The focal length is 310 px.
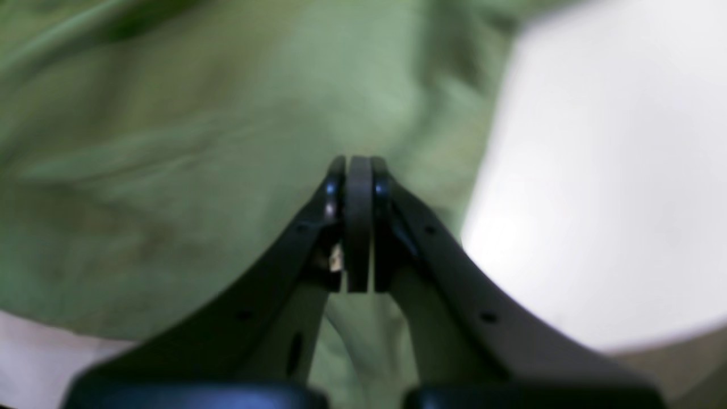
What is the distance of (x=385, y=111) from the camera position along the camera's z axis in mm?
158

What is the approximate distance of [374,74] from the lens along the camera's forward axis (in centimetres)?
15.6

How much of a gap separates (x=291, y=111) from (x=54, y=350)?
21.8cm

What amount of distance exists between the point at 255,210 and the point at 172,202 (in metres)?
0.046

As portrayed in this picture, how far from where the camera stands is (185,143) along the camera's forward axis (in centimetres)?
16.4

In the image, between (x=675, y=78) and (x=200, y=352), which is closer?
(x=200, y=352)

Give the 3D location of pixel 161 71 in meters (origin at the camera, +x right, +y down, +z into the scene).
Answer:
(-0.105, -0.069, 0.160)

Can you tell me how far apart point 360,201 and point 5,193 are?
22.1cm

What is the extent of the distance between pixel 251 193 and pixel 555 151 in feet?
0.534

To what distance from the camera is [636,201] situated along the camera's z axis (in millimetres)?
166

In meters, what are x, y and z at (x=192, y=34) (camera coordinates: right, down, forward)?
(-0.087, -0.086, 0.156)

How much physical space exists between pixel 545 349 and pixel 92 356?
260 millimetres

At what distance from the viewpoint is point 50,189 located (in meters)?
0.172

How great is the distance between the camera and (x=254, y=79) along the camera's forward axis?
0.158 meters

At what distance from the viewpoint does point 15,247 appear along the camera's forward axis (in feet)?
0.601

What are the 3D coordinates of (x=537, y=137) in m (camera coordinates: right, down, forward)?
(0.090, -0.035, 0.162)

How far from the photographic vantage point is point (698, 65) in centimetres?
15.2

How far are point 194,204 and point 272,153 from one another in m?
0.052

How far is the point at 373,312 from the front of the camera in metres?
0.181

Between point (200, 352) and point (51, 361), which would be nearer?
point (200, 352)

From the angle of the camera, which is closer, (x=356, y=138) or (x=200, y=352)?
(x=200, y=352)
